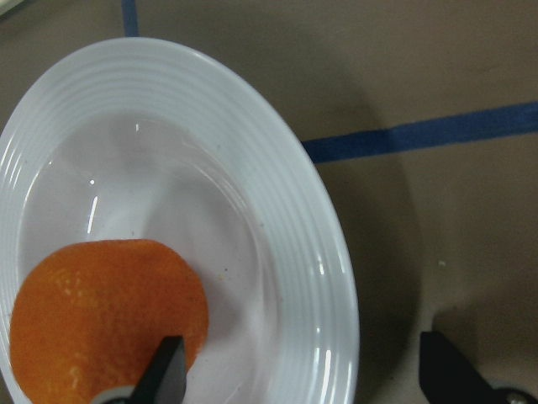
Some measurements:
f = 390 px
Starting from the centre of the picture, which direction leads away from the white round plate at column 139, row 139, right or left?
right
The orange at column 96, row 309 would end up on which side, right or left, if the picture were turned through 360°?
left
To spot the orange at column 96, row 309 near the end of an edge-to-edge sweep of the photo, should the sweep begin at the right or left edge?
right
